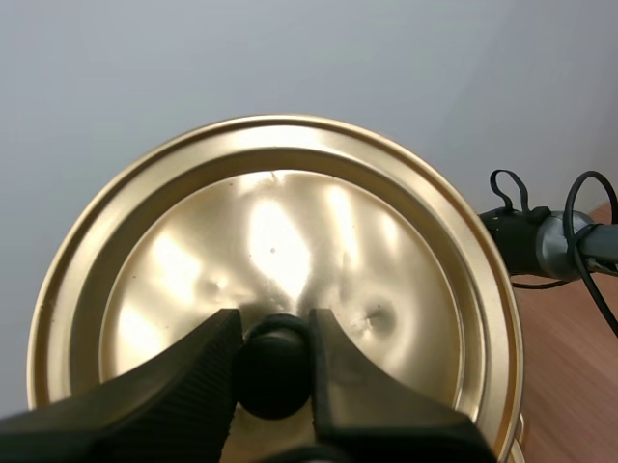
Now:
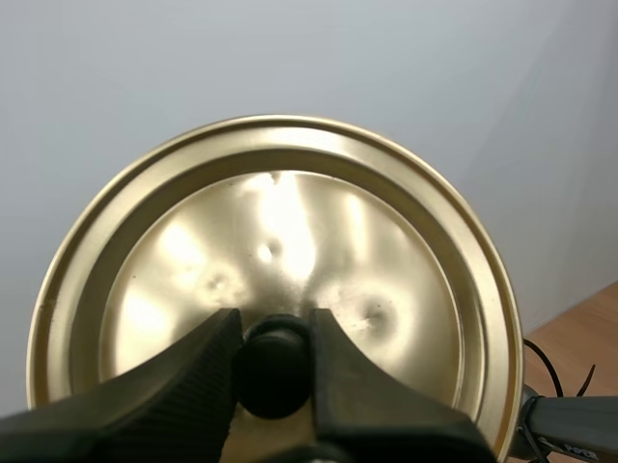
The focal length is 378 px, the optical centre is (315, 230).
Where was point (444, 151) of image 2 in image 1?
[459, 24]
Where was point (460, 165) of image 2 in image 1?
[477, 42]
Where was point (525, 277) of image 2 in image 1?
[545, 179]
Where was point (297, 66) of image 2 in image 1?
out of view
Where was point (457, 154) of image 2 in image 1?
[474, 27]
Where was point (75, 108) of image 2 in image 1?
out of view
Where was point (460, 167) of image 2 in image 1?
[477, 44]
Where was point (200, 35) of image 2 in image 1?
out of view
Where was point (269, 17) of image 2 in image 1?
out of view
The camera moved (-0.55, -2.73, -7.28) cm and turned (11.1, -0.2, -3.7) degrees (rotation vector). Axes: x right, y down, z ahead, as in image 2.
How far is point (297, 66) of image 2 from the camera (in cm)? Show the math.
In image 1: out of view, so can't triangulate
Depth ≈ 43.0 cm
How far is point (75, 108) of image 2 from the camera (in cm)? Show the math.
In image 1: out of view, so can't triangulate
Depth ≈ 36.9 cm
